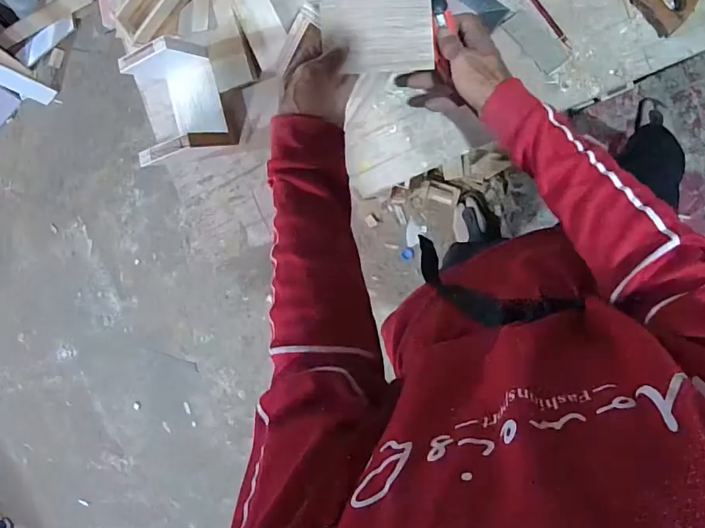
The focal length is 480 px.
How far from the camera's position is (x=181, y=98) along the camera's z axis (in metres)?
0.626

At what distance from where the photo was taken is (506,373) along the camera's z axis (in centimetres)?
30.7

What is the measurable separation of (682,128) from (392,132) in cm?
89.6

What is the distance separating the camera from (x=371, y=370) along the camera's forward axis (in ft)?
1.345

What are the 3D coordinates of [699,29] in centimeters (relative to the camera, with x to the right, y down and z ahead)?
(44.6, -29.4, 44.6)

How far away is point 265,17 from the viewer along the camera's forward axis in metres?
0.555

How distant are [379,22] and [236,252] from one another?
14.66 inches

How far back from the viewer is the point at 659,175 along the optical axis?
956 mm

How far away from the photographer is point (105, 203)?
1.655m

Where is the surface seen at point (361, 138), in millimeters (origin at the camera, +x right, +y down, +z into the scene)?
(11, -159, 598)

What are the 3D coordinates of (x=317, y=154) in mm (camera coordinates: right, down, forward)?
(-31, -95, 417)

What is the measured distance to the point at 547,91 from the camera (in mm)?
515

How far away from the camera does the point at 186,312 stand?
1564 millimetres

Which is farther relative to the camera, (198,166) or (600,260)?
(198,166)

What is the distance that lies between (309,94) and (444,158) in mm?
221

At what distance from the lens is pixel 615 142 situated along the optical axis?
1029mm

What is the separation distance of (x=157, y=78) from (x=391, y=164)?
37.1 centimetres

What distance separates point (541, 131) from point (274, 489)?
348 millimetres

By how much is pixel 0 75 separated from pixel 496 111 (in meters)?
2.215
